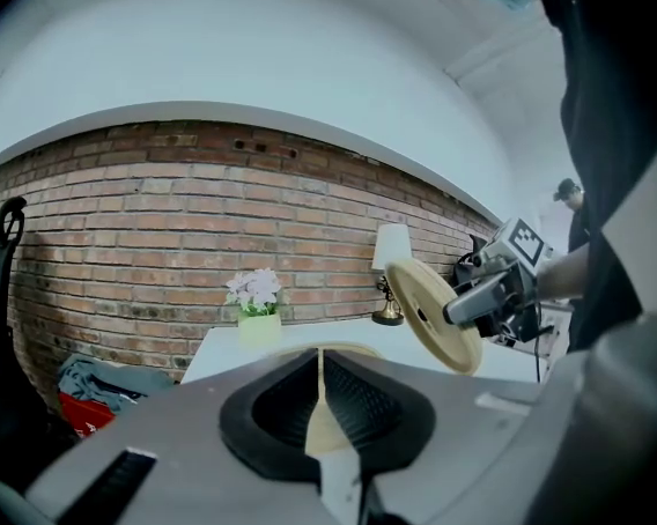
Input: Give the depth of the surface at (174, 172) relative to the camera. (Unit: cm) Number only.
Output: 41.7
Input: How far from the camera would you say the surface at (456, 312) is in cm? Number only.
Output: 16.8
Input: Quick one: depth of the surface at (157, 257) in cm? Number only.
Output: 40.9
Input: In three-dimensional space, how far apart are the surface at (157, 257) and the surface at (179, 201) in cm? Number only.
Output: 19.3
Input: Which of the surface at (218, 331) and the surface at (419, 196) is at the front, depth-wise?
Output: surface at (218, 331)
